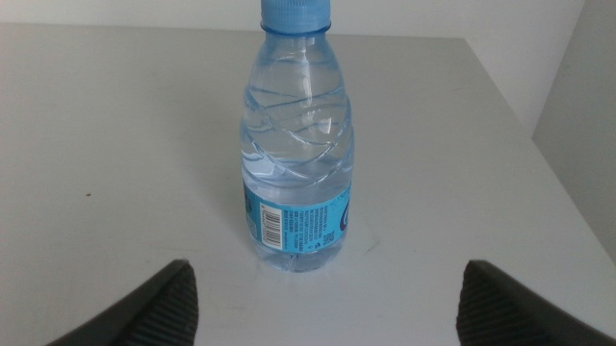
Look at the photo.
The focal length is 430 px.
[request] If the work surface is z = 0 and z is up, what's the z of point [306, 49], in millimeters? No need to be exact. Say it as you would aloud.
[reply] one hundred forty-eight millimetres
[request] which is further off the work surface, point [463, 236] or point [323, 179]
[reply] point [323, 179]
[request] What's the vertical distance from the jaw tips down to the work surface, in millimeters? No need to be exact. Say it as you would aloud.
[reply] one hundred thirty-one millimetres
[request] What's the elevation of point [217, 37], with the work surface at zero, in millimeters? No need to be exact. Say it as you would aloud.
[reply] zero millimetres
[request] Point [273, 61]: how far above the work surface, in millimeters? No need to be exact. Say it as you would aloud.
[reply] one hundred forty millimetres
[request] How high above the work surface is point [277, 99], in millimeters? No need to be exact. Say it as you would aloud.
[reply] one hundred twenty-three millimetres
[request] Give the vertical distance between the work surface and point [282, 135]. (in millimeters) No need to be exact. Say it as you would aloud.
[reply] one hundred six millimetres
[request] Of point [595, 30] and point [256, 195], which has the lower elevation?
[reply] point [595, 30]
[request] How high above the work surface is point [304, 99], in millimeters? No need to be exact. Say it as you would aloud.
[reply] one hundred twenty-five millimetres
